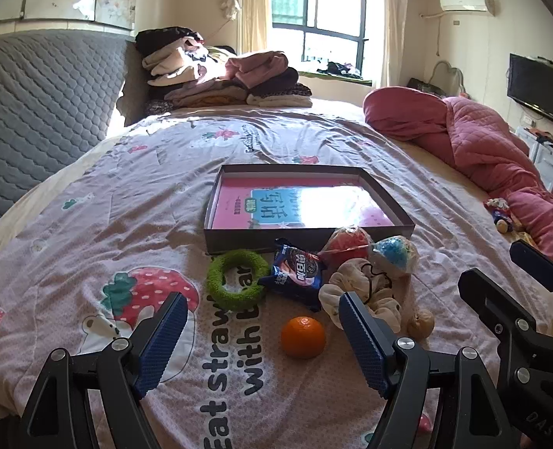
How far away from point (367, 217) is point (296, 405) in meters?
0.307

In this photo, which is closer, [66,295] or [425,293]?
[66,295]

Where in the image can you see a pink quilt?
(482, 147)

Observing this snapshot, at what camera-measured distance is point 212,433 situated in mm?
132

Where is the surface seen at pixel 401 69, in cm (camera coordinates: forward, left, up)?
(238.8, -168.8, 207.0)

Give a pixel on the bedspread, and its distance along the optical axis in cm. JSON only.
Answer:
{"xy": [113, 206], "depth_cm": 36.6}

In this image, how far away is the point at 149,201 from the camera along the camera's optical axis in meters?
0.370

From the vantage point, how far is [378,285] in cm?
23.4

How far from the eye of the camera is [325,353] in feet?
0.639

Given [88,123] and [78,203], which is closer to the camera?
[78,203]

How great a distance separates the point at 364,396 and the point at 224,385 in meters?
0.121

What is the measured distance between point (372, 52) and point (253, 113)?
9.496 feet

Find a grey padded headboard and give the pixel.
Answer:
(28, 101)

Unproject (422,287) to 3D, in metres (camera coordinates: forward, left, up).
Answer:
(0.260, -0.189, -0.080)

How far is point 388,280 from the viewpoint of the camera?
24.7 cm

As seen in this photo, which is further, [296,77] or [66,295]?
[296,77]

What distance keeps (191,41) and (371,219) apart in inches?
58.78

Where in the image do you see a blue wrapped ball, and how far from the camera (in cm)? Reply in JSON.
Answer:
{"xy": [395, 254], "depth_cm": 24.2}

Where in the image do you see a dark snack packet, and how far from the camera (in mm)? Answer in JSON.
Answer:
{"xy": [296, 273], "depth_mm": 238}

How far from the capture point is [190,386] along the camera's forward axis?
160 millimetres

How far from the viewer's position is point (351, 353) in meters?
0.195

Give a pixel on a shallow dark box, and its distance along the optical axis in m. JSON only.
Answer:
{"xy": [308, 234], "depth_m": 0.300}

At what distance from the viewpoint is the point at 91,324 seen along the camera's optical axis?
181 mm
